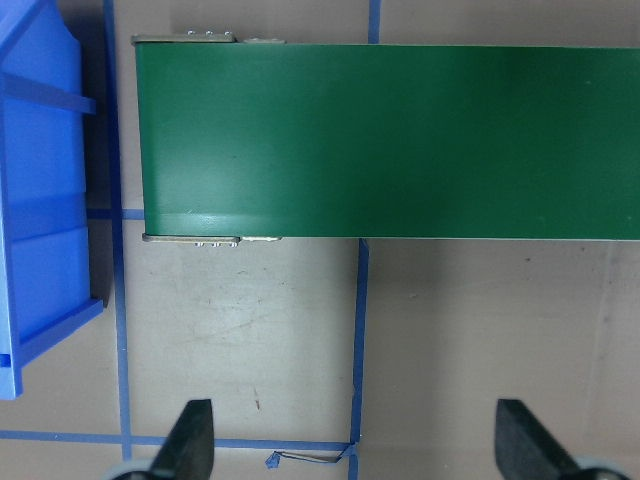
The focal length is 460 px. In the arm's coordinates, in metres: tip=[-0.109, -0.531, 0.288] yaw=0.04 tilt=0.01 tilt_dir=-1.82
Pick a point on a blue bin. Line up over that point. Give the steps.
Blue bin: pixel (47, 304)
Where the gripper would land: (338, 264)
Error right in the picture ≈ -0.242 m
Error up in the picture ≈ -0.015 m
Picture right, in the arm's axes = (cos(yaw), sin(yaw)) = (cos(0.04), sin(0.04)) = (0.999, 0.040)
Picture up, in the arm's axes = (-sin(yaw), cos(yaw)) = (-0.040, 0.999)
Move = error right * picture right + error up * picture up = -0.242 * (0.999, 0.040) + (-0.015) * (-0.040, 0.999) = (-0.241, -0.025) m
Goal = tip + move = (-0.109, -0.531) + (-0.241, -0.025) = (-0.350, -0.556) m
Distance to move = sqrt((-0.241)^2 + (-0.025)^2) = 0.242 m
Lined up before the move (within 0.02 m)? 0.242 >= 0.02, so no
